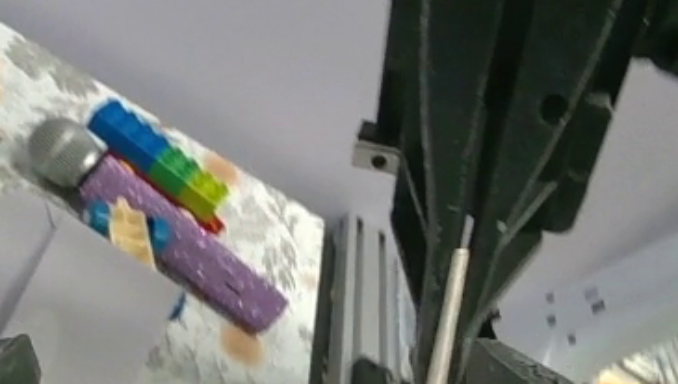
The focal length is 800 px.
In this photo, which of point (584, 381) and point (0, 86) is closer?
point (584, 381)

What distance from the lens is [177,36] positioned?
0.77 meters

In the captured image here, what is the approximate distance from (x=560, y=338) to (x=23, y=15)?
22.35 inches

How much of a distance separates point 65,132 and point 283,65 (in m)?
0.26

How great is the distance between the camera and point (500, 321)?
1.821 feet

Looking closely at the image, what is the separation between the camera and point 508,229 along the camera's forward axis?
22.6cm

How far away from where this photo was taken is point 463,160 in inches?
8.87

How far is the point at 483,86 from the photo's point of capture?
0.743 ft

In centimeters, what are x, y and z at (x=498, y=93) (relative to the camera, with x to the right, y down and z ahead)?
(4.4, -2.7, 23.0)

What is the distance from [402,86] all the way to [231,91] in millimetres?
551

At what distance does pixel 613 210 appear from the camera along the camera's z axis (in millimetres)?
868

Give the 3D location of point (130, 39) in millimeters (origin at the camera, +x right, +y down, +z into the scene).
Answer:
(-203, -147, 770)

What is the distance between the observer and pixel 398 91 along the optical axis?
0.883ft

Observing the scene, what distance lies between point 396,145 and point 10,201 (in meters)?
0.32

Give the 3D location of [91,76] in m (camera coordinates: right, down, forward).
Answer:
(-0.248, -0.115, 0.787)

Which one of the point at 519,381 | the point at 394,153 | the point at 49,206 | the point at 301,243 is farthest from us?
the point at 301,243

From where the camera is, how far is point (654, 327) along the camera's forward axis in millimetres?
517

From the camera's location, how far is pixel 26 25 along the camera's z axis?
76.1 cm

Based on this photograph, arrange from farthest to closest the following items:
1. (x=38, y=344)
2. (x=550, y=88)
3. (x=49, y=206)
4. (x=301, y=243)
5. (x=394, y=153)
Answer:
(x=301, y=243)
(x=49, y=206)
(x=38, y=344)
(x=394, y=153)
(x=550, y=88)

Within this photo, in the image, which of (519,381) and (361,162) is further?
(361,162)

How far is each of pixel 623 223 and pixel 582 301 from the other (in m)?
0.37

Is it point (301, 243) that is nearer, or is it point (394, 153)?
point (394, 153)
